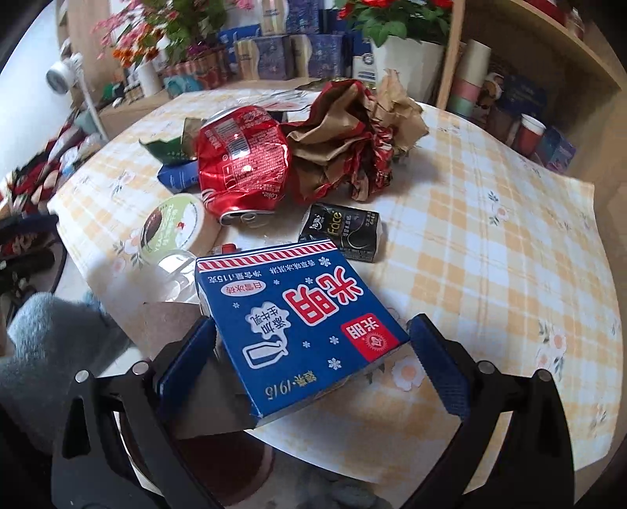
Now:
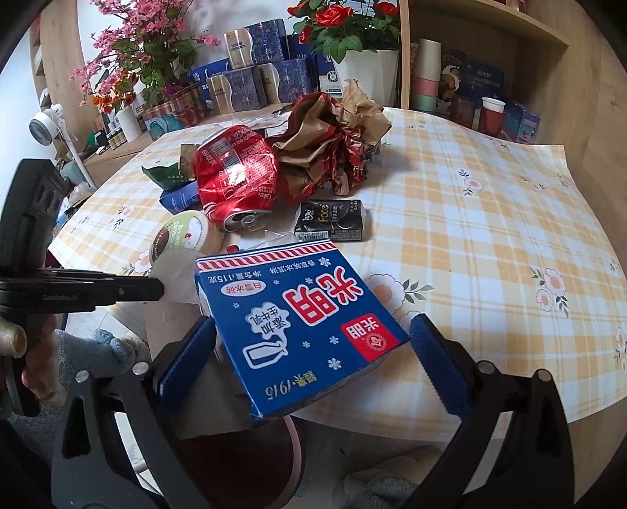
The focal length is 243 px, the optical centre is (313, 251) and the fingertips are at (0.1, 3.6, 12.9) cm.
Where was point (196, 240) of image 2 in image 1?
[189, 233]
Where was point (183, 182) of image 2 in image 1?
[184, 160]
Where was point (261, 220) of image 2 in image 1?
[264, 217]
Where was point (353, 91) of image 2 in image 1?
[392, 84]
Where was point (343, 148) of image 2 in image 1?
[369, 148]
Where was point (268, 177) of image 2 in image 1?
[277, 174]
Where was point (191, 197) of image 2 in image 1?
[191, 178]
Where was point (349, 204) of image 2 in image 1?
[365, 216]
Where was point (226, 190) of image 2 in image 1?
[228, 178]
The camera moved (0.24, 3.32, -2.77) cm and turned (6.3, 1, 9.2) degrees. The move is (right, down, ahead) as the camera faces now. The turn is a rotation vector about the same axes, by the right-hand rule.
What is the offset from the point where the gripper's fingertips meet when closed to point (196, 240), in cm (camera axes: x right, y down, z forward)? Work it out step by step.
Match in image 1: (189, 233)
Lens distortion: small
Without the rotation = (189, 233) rotated by (-6.3, -1, -9.2) degrees = (184, 280)
Disparity in y = 280 - 240 = 40 px
Pixels from centre = 280 - 251 = 29 px
Depth = (focal length × move down - pixels from centre × move ahead) / disparity = (243 × 3.32 - 29 × (-2.77)) / 40 = (806.76 - (-80.33)) / 40 = 887.09 / 40 = 22.2 cm
Right of the camera ≈ -11.7 cm
Down from the camera ≈ -1.1 cm
From the fingertips = (right, down, depth) - fingertips = (-11.7, -1.1, 22.2) - (0.1, 3.6, 12.9) = (-11.8, -4.7, 9.3) cm
Would the fingertips close on that exact spot? no
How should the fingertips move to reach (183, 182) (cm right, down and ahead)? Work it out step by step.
Match in image 1: (184, 160)
Lens distortion: noticeable, but triangulation still works here
Without the rotation = (184, 160) rotated by (-6.3, -1, -9.2) degrees = (172, 210)
Disparity in y = 210 - 182 = 28 px
Pixels from centre = 210 - 251 = -41 px
Depth = (focal length × move down - pixels from centre × move ahead) / disparity = (243 × 3.32 - (-41) × (-2.77)) / 28 = (806.76 - 113.57) / 28 = 693.19 / 28 = 24.8 cm
Right of the camera ≈ -15.3 cm
Down from the camera ≈ -8.1 cm
From the fingertips = (right, down, depth) - fingertips = (-15.3, -8.1, 24.8) - (0.1, 3.6, 12.9) = (-15.4, -11.7, 11.9) cm
Would the fingertips close on that exact spot? no
